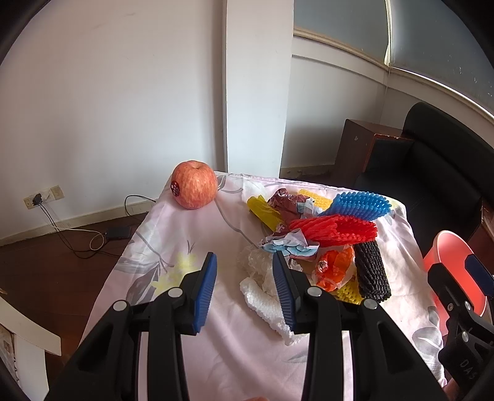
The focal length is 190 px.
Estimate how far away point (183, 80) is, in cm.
64.4
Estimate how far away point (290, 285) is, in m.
0.083
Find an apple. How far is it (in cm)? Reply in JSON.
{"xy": [194, 184], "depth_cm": 28.6}
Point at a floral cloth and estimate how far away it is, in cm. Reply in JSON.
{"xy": [185, 234], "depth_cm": 28.0}
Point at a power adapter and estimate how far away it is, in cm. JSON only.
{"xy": [117, 232], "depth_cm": 86.7}
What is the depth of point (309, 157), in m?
1.264
